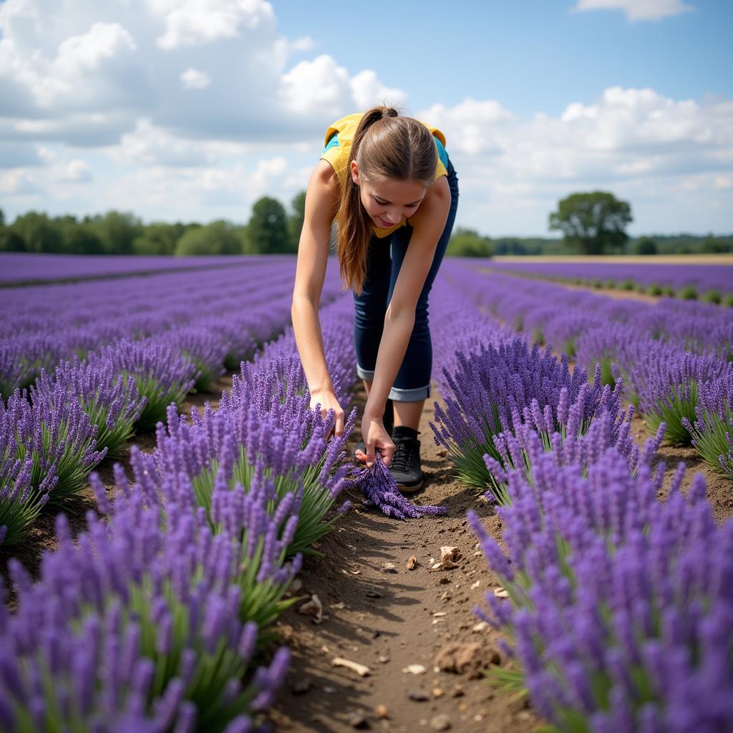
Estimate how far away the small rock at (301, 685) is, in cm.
143.9
